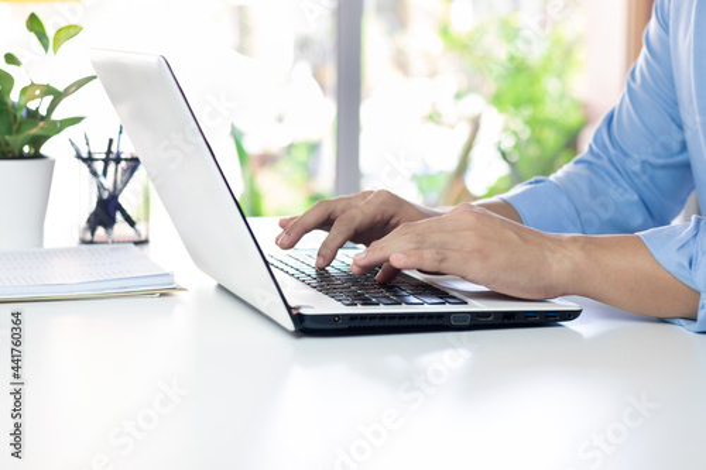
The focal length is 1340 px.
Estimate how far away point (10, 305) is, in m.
1.141
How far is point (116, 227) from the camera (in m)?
1.461
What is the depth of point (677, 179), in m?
1.454
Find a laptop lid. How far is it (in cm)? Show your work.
Position in the image: (189, 177)
Edge pixels: (116, 52), (288, 329)
Size in pixels = √((288 − 116)² + (329 − 52)²) = 326 px
Actual size ≈ 26.4 cm
Depth = focal length × actual size / size in pixels = 1340 × 26.4 / 326 = 108.5 cm
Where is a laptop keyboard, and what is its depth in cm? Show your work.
Position in the image: (359, 284)
Edge pixels: (267, 260), (465, 304)
Size in pixels = √((465 − 267)² + (304 − 260)²) = 203 px
Actual size ≈ 17.0 cm
Depth = focal length × actual size / size in pixels = 1340 × 17.0 / 203 = 112.2 cm
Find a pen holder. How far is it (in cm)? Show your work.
Position in the image: (113, 199)
Edge pixels: (109, 154), (117, 242)
Size in pixels = √((117 − 109)² + (242 − 154)²) = 88 px
Actual size ≈ 9.4 cm
Depth = focal length × actual size / size in pixels = 1340 × 9.4 / 88 = 143.1 cm
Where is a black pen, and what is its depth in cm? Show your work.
Position in the image: (117, 158)
Edge pixels: (113, 191), (120, 124)
Size in pixels = √((120 − 113)² + (191 − 124)²) = 67 px
Actual size ≈ 7.1 cm
Depth = focal length × actual size / size in pixels = 1340 × 7.1 / 67 = 142.0 cm
